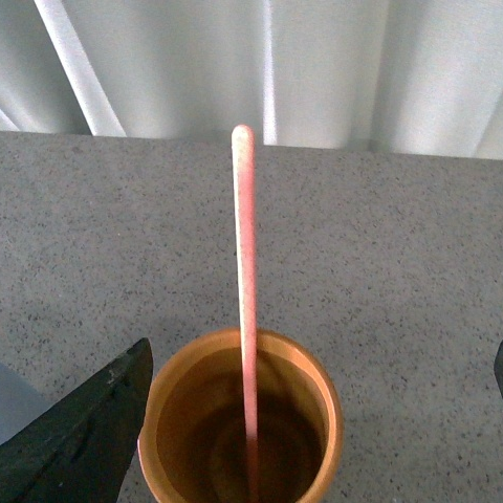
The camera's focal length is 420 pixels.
**In the image from the wrist camera, what shift lines the gripper up on the cup at (x=180, y=456) in mm? Answer in JSON. Use signs: + is left and up.**
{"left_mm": 55, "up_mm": -108}

**would 89 millimeters of forward travel leave the gripper short of the cup at (x=180, y=456)
Answer in JSON.**
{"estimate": false}

